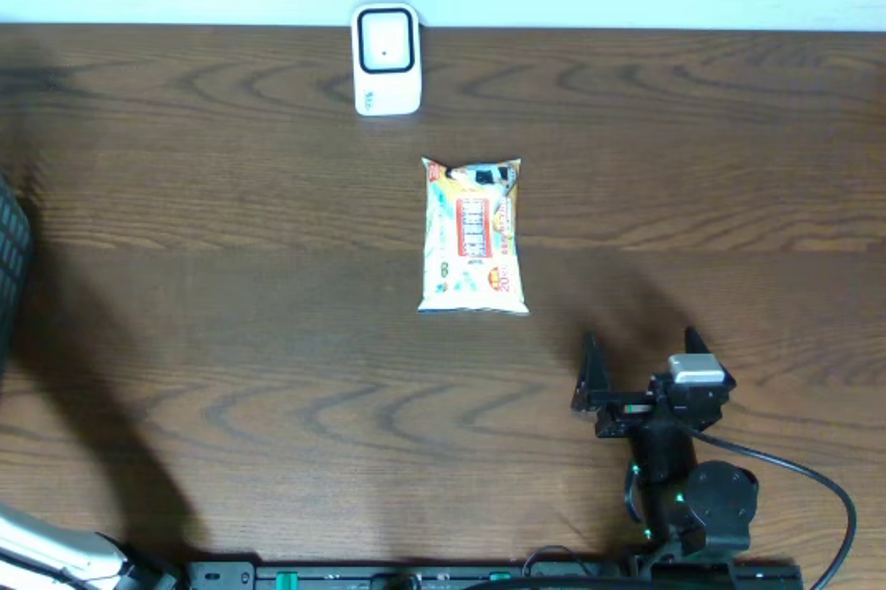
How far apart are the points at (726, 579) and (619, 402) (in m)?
0.168
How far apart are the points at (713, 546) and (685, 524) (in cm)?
3.7
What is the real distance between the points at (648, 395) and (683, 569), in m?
0.151
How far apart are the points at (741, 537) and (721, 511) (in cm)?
2.3
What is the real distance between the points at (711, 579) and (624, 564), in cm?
8.8
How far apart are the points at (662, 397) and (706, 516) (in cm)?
13.5
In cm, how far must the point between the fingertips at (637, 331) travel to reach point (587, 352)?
5.6
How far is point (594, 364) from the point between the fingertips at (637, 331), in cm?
7.4
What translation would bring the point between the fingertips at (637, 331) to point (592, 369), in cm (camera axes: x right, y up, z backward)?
-5.9, -3.4, 4.3
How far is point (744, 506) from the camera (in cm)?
59.0
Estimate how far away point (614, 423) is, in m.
0.705
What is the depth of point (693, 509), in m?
0.591
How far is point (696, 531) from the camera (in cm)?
60.1
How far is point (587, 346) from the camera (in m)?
0.755
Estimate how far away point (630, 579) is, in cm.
66.9
